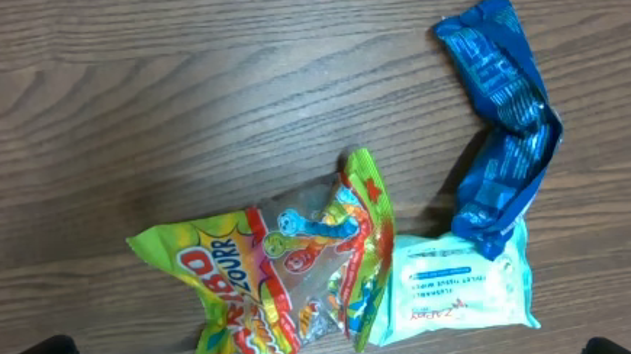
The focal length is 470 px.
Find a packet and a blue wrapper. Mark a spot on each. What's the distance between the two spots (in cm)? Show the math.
Packet: pixel (454, 290), depth: about 33.2 cm
Blue wrapper: pixel (483, 36), depth: about 31.6 cm
Gap across the image: about 17.5 cm
Depth gap = 33.2 - 31.6 = 1.6 cm
Distance = sqrt(gap across the image^2 + depth gap^2) = sqrt(17.5^2 + 1.6^2) = 17.6 cm
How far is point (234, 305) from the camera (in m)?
0.295
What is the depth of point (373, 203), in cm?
31.3
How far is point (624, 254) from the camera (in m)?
0.394
